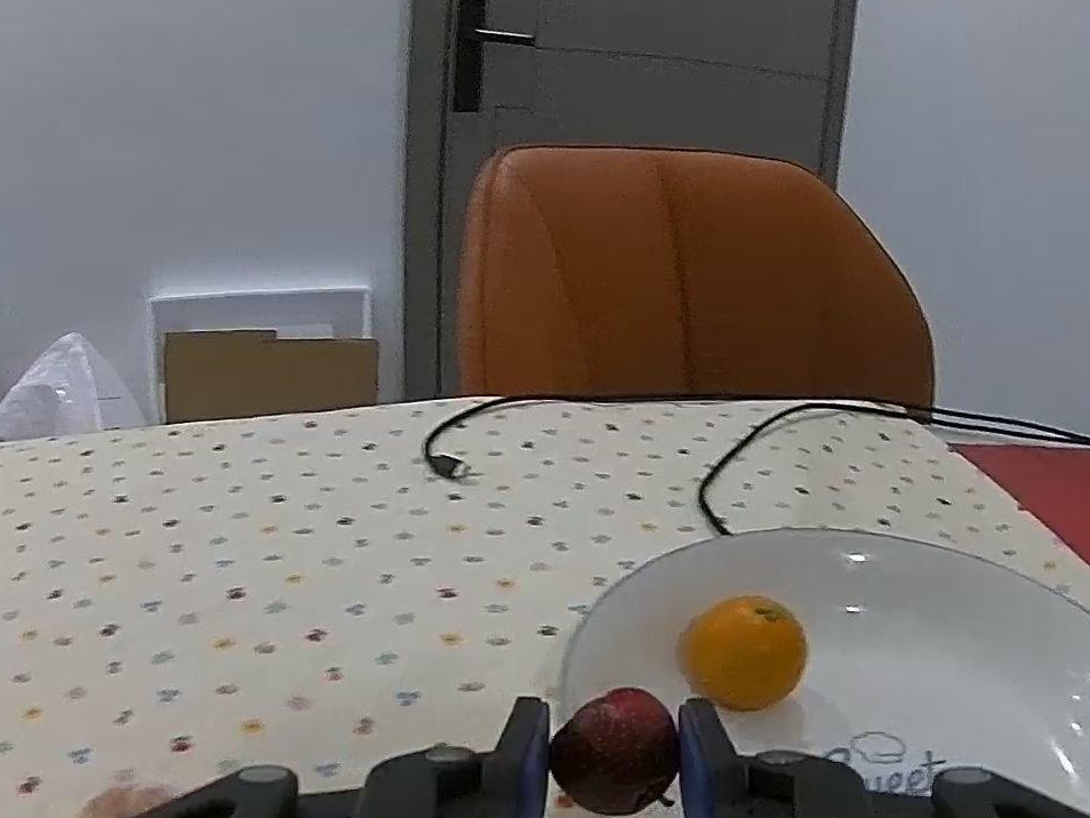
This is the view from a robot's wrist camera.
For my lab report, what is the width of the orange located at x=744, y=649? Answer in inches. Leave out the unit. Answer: 1.6
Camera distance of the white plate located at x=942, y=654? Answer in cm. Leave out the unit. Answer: 30.5
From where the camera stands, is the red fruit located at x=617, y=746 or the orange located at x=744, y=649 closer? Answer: red fruit
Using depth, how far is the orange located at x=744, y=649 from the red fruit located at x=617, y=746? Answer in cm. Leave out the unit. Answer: 14.1
